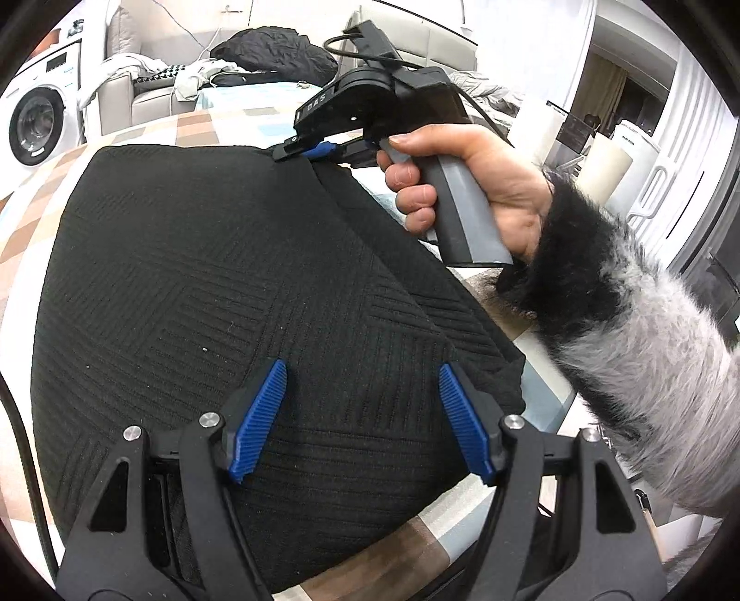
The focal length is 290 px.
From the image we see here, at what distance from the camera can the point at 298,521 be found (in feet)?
0.277

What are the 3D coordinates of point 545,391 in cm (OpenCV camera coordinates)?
(15.1, 8.2, 18.9)

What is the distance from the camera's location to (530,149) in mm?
494

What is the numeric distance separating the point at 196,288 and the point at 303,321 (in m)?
0.070

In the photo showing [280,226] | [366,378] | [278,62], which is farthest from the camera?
[278,62]

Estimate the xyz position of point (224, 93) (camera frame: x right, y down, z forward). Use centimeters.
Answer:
(-63.2, -91.1, 96.3)

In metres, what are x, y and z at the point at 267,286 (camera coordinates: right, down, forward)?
(-0.055, -0.003, 0.160)

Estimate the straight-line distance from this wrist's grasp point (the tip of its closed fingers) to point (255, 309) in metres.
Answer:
0.066

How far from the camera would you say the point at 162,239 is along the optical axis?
6.66 inches

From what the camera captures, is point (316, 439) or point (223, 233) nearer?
point (316, 439)

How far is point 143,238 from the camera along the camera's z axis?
6.56 inches

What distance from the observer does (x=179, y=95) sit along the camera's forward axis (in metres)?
1.011

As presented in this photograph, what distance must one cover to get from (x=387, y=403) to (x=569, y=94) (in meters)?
4.108

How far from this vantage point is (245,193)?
0.709 feet

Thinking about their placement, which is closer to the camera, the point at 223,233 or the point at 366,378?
the point at 366,378

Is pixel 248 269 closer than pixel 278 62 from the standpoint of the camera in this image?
Yes

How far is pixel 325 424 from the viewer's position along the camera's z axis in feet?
0.379

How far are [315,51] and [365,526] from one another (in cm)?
209.5

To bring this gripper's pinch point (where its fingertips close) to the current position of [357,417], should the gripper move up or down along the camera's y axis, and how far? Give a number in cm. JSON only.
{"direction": "down", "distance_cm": 2.2}

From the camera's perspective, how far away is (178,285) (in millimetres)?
149

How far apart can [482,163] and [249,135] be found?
15.62 inches

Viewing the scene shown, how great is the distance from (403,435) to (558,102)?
13.769ft

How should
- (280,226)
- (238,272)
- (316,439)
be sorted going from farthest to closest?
1. (280,226)
2. (238,272)
3. (316,439)

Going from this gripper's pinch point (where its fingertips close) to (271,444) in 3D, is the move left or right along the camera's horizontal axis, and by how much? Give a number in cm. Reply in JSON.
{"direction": "left", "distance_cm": 3.8}

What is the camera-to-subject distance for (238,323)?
0.141m

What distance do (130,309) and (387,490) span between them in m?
0.169

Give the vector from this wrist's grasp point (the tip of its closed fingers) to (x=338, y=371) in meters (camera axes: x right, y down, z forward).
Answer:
(-0.011, 0.004, 0.003)
